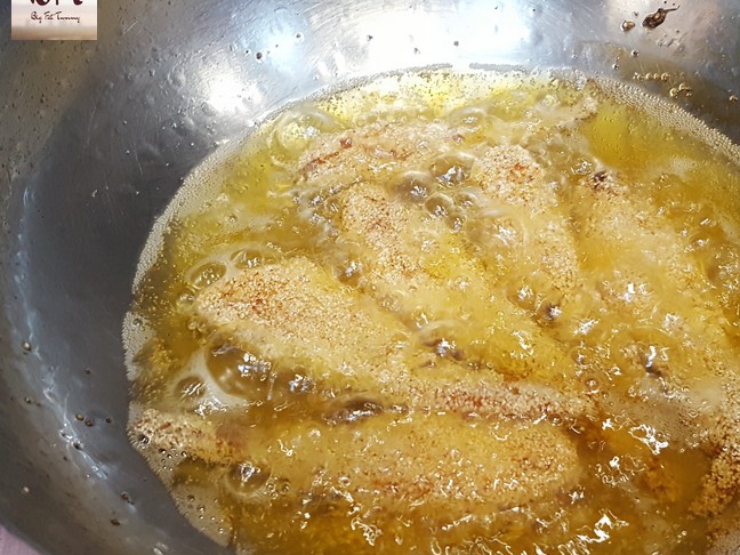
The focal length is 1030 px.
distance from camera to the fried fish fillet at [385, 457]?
289 millimetres
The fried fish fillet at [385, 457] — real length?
125 millimetres
